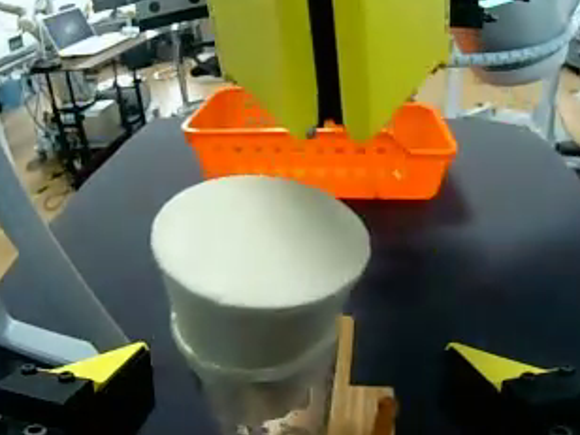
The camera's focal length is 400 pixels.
z offset the spot at pixel <134, 142> from the spot at pixel <467, 209> - 0.206m.
3D distance between the spot at pixel <138, 200> and the spot at pixel <356, 411> - 0.359m.
camera-nearest of the spot at pixel <385, 388> and the spot at pixel <503, 153> - The spot at pixel <385, 388>.
Euclidean distance the spot at pixel <134, 142> to the spot at pixel <503, 153> - 0.576m.
